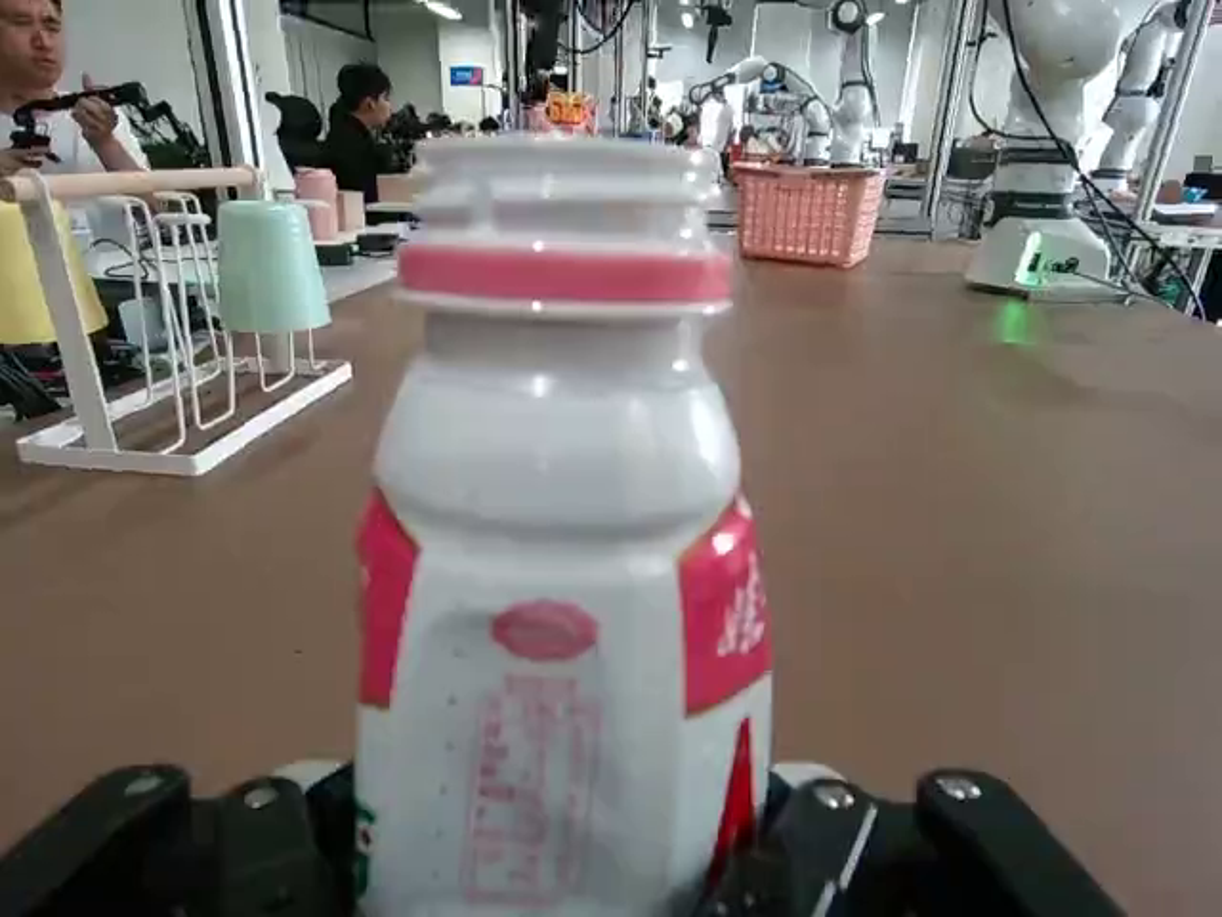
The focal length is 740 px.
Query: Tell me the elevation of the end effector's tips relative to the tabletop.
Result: 92mm.
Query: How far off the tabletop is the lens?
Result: 201mm.
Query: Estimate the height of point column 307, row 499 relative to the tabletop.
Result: 0mm.
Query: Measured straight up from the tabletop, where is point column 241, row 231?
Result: 145mm.
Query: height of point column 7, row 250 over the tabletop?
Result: 137mm.
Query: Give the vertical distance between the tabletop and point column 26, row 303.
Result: 105mm.
